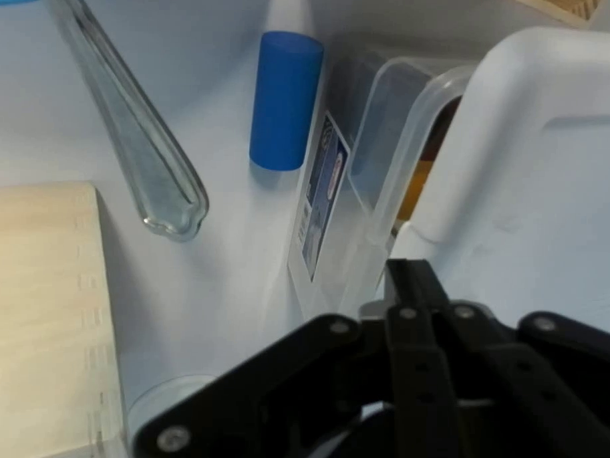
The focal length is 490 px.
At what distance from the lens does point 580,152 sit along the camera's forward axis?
17.9cm

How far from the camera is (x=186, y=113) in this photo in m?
0.250

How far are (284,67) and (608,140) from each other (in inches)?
5.43

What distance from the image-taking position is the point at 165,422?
9.0 centimetres

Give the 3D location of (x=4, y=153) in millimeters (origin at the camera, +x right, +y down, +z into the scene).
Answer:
(-139, -35, 232)

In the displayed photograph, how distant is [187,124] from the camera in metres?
0.255

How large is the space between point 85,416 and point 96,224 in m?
0.101

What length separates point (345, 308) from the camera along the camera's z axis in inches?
9.71

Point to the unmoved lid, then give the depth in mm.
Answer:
[594, 195], 202 mm

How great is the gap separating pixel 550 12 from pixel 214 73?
15.5 centimetres

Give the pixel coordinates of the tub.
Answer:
(369,188)

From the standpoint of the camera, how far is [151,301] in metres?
0.321

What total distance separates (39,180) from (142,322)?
0.400 ft

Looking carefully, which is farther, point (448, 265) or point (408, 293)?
point (448, 265)

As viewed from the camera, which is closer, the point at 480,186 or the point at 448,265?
the point at 480,186

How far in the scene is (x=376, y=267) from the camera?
0.220m

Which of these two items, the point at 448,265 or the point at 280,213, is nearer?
the point at 448,265

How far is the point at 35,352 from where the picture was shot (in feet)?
0.549

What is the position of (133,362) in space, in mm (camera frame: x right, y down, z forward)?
(-120, 94, 350)
